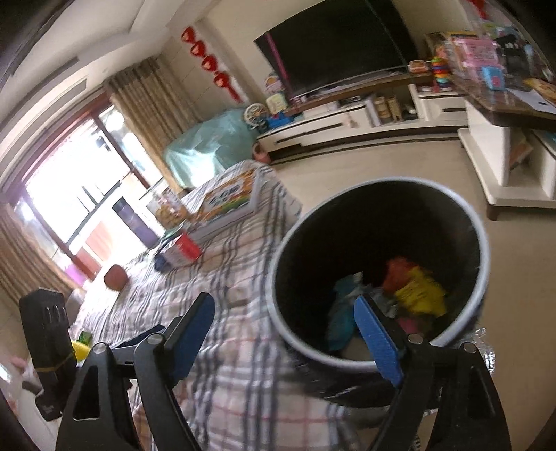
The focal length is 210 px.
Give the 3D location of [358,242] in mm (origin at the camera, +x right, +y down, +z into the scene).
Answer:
(98, 6, 261)

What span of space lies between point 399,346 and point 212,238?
1.228 feet

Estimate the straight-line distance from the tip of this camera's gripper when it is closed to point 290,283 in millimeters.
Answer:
88

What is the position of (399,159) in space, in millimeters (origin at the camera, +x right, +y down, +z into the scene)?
(746, -500, 1147)

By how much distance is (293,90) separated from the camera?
61.23 inches

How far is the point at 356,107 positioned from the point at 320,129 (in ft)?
1.28

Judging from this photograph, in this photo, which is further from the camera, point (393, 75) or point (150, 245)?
point (393, 75)

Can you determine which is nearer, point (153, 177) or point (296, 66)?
point (296, 66)

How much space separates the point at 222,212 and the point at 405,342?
385 millimetres

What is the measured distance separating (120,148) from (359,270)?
2.93 m

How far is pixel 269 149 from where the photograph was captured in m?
2.05

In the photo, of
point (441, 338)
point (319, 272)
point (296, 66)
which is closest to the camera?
point (441, 338)

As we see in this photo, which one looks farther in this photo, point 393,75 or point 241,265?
point 393,75

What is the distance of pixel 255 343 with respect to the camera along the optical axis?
0.19m

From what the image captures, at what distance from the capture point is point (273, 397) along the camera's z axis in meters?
0.14

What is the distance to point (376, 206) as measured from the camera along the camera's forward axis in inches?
9.30

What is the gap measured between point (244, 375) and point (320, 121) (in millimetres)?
1769

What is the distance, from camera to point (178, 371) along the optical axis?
6.4cm

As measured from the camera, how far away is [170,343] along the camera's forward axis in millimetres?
68

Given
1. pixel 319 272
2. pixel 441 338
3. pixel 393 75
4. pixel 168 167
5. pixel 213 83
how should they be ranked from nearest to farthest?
pixel 441 338 → pixel 319 272 → pixel 393 75 → pixel 213 83 → pixel 168 167

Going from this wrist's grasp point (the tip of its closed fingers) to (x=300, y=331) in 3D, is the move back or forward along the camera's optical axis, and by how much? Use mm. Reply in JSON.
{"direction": "forward", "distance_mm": 47}

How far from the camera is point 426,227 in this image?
204mm

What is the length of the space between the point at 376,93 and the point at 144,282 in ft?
5.83

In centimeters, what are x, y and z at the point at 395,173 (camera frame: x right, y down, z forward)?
(65.8, -37.5, 107.9)

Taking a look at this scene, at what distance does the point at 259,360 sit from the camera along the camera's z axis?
0.555 feet

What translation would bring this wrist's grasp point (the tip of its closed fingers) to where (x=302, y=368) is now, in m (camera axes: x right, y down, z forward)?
(0.015, 0.065, 0.014)

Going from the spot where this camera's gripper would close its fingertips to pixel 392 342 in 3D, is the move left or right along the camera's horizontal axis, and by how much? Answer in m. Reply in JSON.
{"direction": "right", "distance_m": 0.042}
